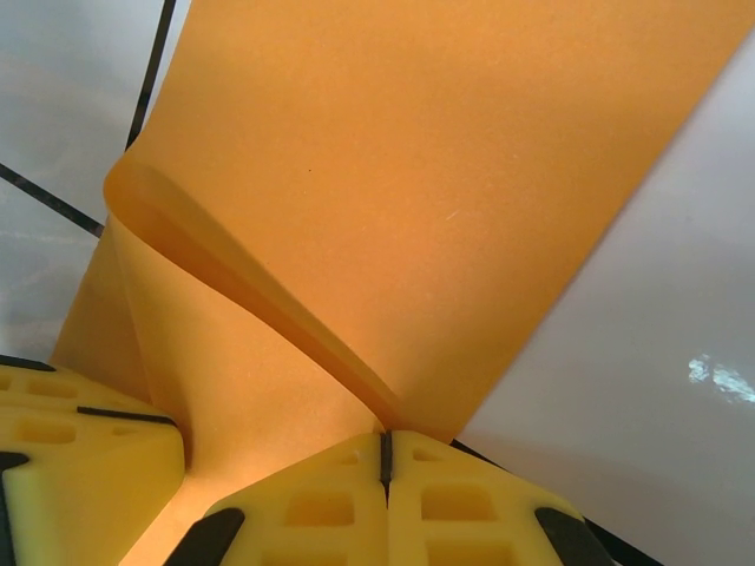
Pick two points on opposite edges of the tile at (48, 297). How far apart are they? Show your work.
True size ≈ 4.5 cm
Endpoints: (48, 209), (48, 356)
Size in the image = 356 − 209 = 147 px
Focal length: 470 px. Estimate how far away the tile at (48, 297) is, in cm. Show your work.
Distance from the camera = focal length × true size ÷ size in the image = 470 × 4.5 ÷ 147 = 14.4 cm
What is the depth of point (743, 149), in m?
0.069
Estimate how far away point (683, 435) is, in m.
0.074
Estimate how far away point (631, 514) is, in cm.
7.8
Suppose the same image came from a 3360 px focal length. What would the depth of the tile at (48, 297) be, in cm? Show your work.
Distance from the camera = focal length × true size ÷ size in the image = 3360 × 4.5 ÷ 147 = 102.9 cm
